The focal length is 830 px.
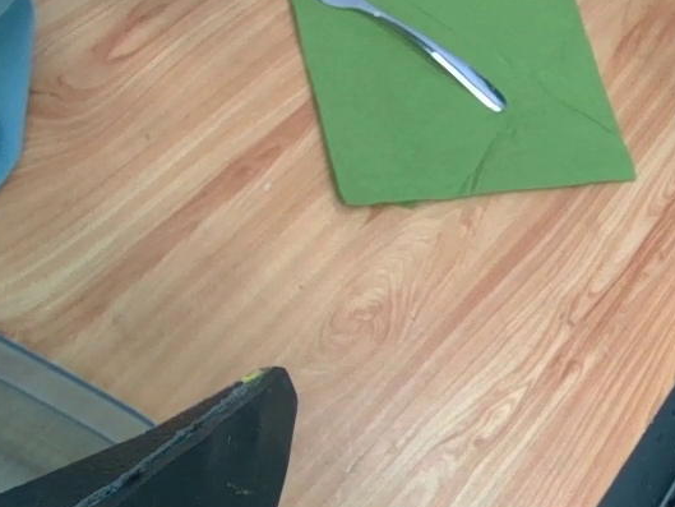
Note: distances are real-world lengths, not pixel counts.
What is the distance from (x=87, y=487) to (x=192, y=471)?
0.049ft

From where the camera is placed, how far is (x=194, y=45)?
493 millimetres

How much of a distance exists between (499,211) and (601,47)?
6.19 inches

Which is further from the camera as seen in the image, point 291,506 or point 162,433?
point 291,506

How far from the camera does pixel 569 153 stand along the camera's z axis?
51.3 centimetres

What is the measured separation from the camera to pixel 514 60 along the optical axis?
20.93 inches

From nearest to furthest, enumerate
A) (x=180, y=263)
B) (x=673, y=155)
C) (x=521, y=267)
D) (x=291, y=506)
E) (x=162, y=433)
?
1. (x=162, y=433)
2. (x=291, y=506)
3. (x=180, y=263)
4. (x=521, y=267)
5. (x=673, y=155)

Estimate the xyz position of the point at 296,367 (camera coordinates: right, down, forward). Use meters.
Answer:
(-0.019, 0.058, 0.435)

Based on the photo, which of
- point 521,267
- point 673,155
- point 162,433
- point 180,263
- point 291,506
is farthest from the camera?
point 673,155

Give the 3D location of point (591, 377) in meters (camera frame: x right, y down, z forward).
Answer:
(0.146, 0.072, 0.462)

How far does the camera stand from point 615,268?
0.491 m

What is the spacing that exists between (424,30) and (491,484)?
281 mm

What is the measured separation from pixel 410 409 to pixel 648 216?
8.14 inches

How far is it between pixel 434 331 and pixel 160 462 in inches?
14.12

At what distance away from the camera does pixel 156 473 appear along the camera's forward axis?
102 mm

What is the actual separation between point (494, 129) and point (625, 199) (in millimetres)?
96

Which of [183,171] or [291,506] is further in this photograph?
[183,171]

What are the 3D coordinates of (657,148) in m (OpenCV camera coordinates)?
(0.214, -0.072, 0.531)

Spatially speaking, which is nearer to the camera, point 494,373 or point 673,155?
point 494,373

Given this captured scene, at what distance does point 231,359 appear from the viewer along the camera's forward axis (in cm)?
43.1

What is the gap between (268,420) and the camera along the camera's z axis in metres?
0.140

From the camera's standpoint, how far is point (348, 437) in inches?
16.77

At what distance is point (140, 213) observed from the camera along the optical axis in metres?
0.451
